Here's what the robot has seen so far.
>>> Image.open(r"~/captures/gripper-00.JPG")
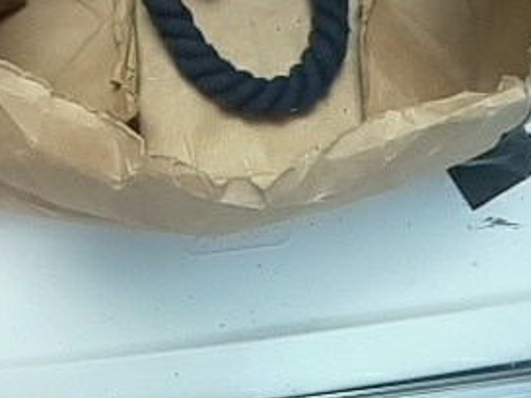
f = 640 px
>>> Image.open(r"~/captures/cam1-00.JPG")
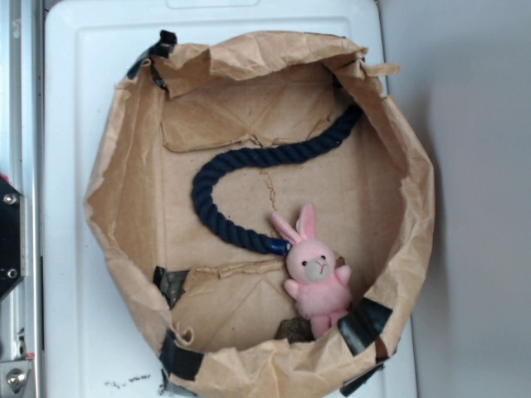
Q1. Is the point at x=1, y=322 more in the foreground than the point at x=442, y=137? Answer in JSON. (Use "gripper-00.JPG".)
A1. {"answer": false}

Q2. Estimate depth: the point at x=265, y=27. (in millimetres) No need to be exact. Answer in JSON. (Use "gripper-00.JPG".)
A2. {"answer_mm": 305}

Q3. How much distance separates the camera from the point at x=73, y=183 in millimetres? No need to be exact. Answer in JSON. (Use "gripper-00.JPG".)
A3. {"answer_mm": 171}

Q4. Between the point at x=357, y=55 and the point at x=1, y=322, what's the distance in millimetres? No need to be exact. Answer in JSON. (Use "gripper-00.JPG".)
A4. {"answer_mm": 204}

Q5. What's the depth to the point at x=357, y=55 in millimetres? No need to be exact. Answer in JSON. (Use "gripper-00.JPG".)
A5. {"answer_mm": 304}

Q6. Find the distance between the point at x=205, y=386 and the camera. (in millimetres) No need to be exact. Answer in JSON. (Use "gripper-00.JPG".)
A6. {"answer_mm": 278}

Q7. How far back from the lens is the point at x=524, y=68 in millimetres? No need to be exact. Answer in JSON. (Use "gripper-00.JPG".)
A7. {"answer_mm": 176}

